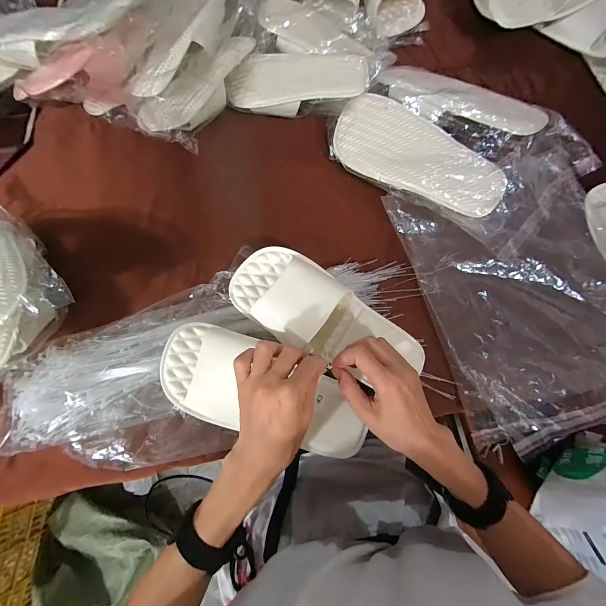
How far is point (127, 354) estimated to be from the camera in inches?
14.82

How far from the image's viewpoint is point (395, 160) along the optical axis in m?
0.436

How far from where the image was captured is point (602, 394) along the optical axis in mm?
370

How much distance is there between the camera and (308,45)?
49.5 cm

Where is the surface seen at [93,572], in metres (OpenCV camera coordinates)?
(-0.631, 0.812, 0.859)

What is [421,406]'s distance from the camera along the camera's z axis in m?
0.286

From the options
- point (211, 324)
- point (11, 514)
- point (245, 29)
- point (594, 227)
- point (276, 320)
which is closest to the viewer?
point (276, 320)

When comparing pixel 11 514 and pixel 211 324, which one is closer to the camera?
pixel 211 324

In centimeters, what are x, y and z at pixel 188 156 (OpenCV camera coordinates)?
(-19.5, -25.0, 48.4)

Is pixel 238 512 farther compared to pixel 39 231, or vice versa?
pixel 39 231

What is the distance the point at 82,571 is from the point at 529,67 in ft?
5.636

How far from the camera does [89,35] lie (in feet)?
1.190

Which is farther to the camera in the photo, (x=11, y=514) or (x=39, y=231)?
(x=11, y=514)

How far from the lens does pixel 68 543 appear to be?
87.6cm

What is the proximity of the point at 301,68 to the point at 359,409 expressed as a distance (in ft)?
1.728

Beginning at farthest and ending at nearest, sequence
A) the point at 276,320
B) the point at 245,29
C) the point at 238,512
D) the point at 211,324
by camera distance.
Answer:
the point at 245,29, the point at 211,324, the point at 276,320, the point at 238,512

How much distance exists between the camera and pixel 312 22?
1.629ft

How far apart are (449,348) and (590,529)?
1.670ft

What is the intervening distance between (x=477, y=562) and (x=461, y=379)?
0.597 feet

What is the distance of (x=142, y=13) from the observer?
416 mm

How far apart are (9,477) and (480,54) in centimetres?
103.7

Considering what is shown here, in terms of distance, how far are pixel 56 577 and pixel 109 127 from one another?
4.046 ft

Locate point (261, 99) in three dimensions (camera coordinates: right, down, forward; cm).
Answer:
(-6.9, -33.7, 47.2)
